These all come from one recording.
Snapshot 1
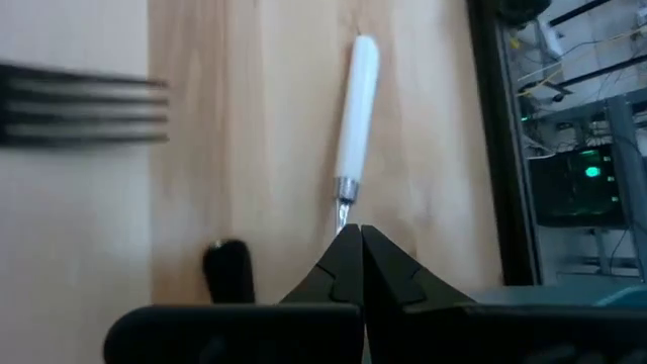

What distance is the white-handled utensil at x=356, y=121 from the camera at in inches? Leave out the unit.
6

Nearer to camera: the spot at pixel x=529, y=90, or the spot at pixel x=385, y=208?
spot at pixel x=385, y=208

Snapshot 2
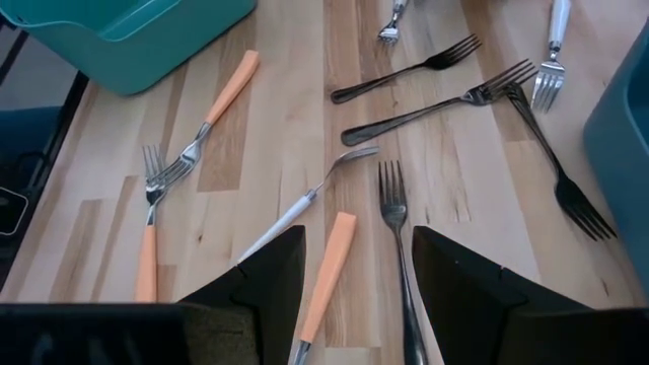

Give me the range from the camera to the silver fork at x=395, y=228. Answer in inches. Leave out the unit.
12

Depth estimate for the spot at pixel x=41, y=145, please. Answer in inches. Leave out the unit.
16

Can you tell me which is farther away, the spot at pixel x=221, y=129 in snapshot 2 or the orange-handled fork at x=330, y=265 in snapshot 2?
spot at pixel x=221, y=129 in snapshot 2

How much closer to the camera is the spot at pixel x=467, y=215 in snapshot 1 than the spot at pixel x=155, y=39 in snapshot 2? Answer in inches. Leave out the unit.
6

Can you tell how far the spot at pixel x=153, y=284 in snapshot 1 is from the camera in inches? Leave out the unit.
4

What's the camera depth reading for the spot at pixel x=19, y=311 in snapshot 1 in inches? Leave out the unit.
3

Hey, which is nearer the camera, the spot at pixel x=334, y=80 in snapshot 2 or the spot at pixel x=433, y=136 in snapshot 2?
spot at pixel x=433, y=136 in snapshot 2

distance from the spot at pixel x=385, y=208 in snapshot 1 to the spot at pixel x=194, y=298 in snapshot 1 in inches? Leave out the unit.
4

